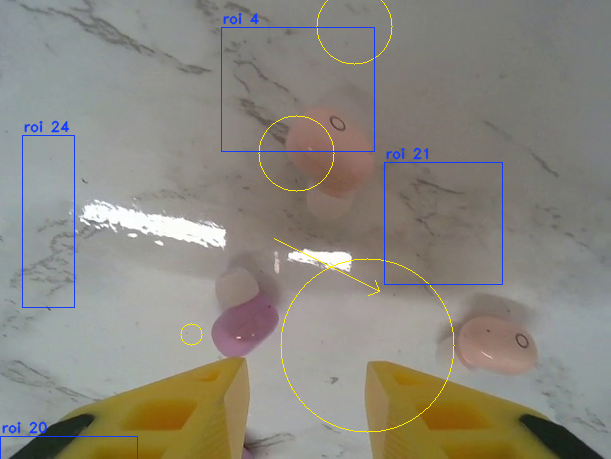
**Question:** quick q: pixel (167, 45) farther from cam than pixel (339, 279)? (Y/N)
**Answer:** N.

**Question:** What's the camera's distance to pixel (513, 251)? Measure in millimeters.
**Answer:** 106 mm.

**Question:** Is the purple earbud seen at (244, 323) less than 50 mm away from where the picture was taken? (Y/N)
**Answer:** N.

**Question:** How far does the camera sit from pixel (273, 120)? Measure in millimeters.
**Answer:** 93 mm.

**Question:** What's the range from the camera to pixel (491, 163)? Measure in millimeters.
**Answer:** 95 mm.

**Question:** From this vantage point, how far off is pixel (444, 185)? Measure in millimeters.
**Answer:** 98 mm.

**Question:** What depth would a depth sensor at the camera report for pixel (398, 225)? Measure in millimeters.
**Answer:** 104 mm.

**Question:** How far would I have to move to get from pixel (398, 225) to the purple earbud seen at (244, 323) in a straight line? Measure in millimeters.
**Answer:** 53 mm.

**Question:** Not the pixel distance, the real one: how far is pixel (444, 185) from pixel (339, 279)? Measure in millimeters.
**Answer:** 40 mm.

